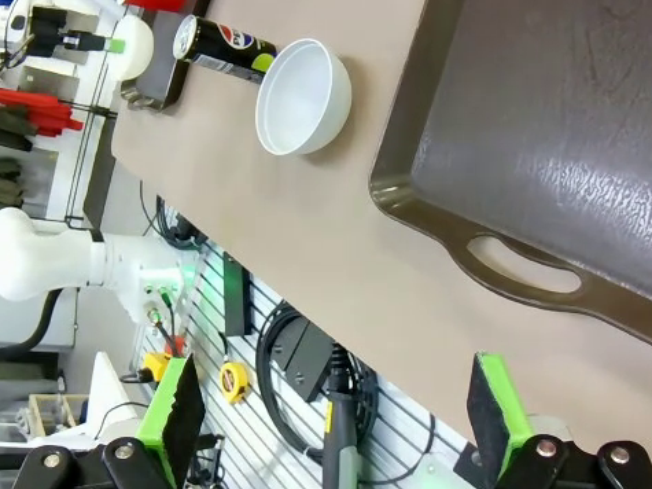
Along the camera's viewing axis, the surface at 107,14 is 3419 mm out.
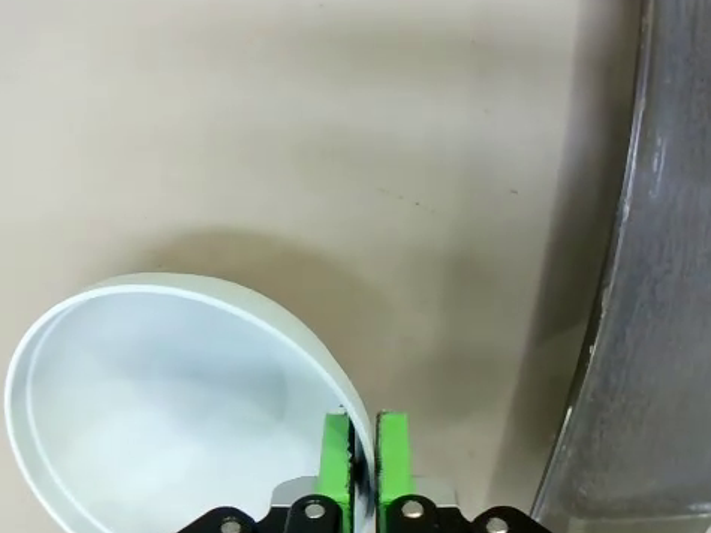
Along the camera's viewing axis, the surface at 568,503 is 191 mm out.
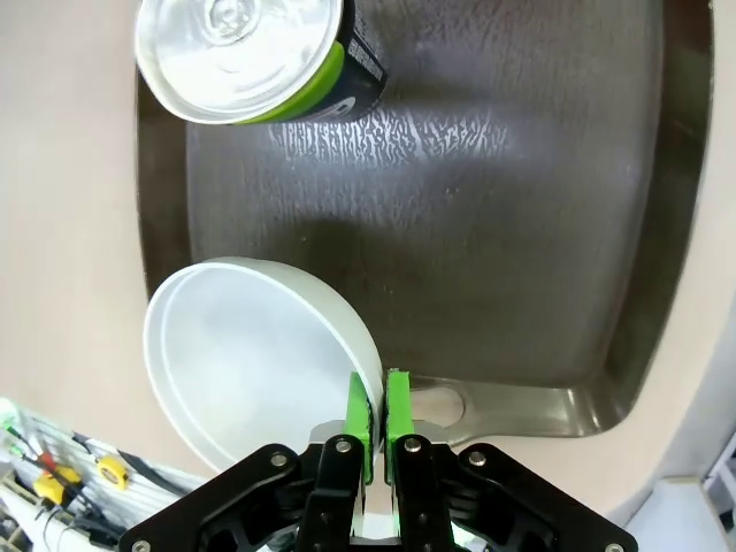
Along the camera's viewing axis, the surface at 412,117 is 187 mm out.
